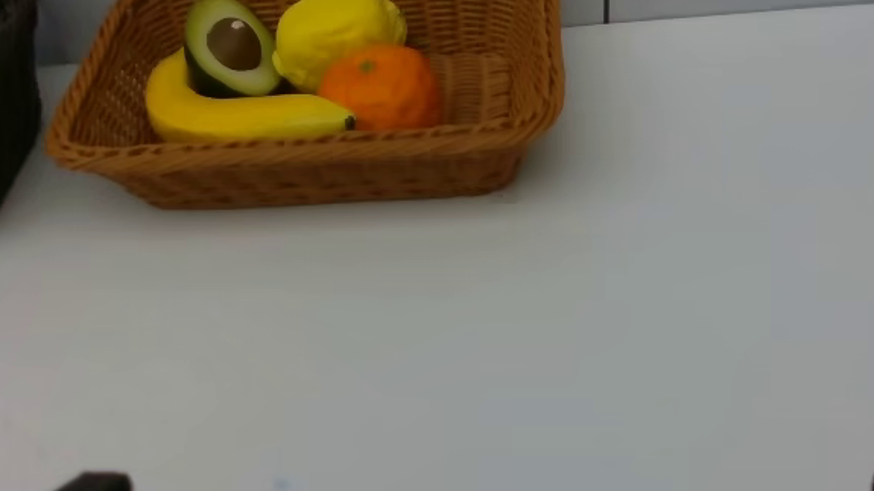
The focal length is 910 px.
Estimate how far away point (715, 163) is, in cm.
56.1
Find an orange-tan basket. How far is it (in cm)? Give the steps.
Position in the image: (312, 172)
Edge pixels: (58, 105), (565, 68)
Apparent size = sqrt((565 - 58)^2 + (105 - 68)^2) = 508 px
Physical size: about 29.9 cm
Distance = focal length * physical size / apparent size = 910 * 29.9 / 508 = 53.6 cm
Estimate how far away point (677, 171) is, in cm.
56.0
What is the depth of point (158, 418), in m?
0.474
